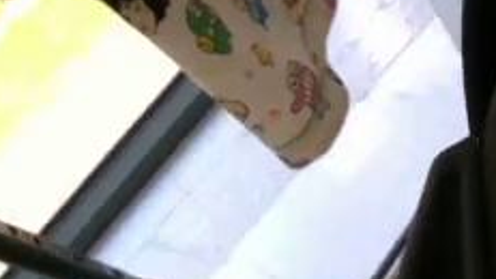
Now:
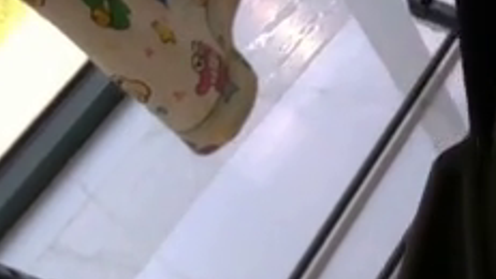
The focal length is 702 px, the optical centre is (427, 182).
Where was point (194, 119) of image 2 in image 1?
[288, 135]
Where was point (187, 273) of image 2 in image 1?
[274, 270]
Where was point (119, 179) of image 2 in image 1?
[212, 177]
